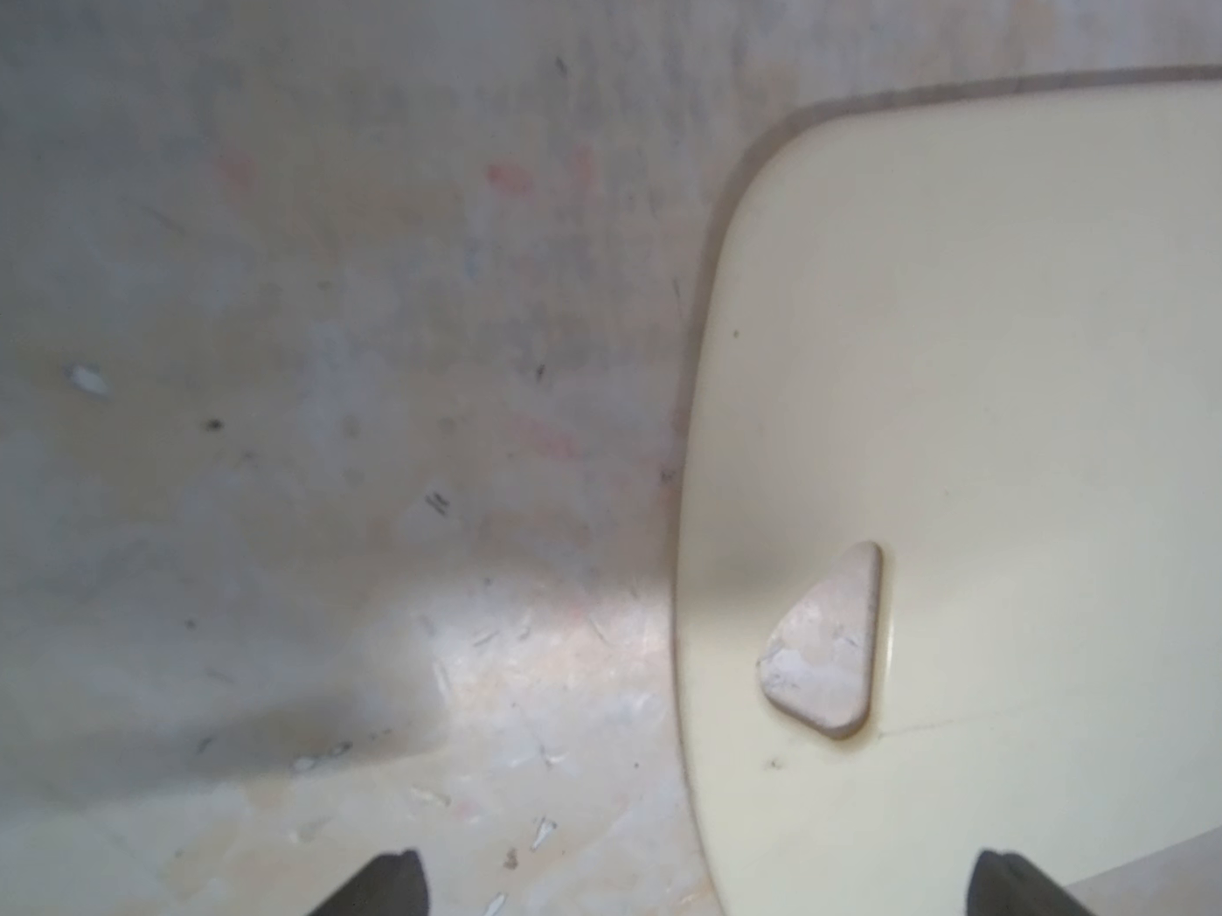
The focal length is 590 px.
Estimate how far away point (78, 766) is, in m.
0.09
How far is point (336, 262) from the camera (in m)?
0.08
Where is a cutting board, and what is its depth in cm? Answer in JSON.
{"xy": [1100, 348], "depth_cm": 11.6}
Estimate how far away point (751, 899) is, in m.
0.14
